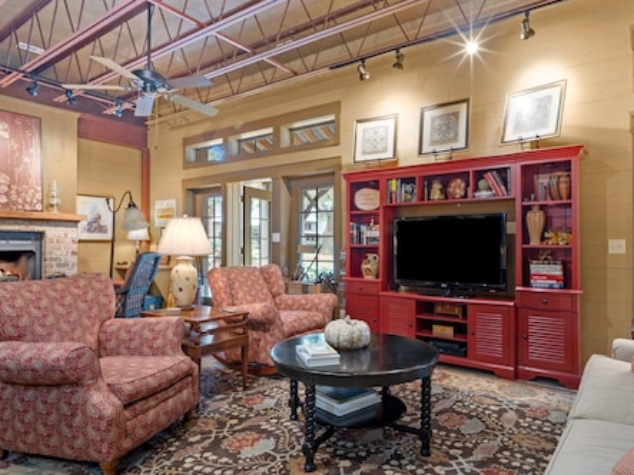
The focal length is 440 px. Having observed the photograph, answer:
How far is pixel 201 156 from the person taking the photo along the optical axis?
717 cm

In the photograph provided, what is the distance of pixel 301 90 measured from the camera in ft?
18.6

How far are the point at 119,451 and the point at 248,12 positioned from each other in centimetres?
323

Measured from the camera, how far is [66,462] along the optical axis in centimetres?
234

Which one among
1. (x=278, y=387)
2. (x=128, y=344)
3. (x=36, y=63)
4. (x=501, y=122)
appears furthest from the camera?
(x=36, y=63)

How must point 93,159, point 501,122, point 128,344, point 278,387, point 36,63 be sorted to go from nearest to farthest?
point 128,344
point 278,387
point 501,122
point 36,63
point 93,159

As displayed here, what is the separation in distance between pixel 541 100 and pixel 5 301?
13.9 feet

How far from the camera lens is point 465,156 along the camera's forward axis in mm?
4282

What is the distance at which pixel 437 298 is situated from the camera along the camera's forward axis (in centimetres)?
405

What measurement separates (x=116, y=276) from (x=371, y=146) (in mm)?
4806

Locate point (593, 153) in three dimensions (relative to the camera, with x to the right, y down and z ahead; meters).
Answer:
(2.38, -0.72, 3.60)

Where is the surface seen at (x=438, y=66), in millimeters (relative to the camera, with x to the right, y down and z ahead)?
(1283, -1791, 4515)

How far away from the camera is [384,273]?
4.52 metres

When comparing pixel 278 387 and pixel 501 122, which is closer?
pixel 278 387

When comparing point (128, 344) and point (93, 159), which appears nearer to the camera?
point (128, 344)

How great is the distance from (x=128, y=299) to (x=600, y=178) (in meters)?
4.52

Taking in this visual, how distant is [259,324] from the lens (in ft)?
12.5

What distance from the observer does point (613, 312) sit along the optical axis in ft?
11.5

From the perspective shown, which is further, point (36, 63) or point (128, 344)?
point (36, 63)

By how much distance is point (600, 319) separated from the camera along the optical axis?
11.7 ft

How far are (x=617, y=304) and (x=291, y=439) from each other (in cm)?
291

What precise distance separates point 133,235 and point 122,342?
15.4ft

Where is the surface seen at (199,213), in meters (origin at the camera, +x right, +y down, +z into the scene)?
(-1.86, -0.38, 7.16)
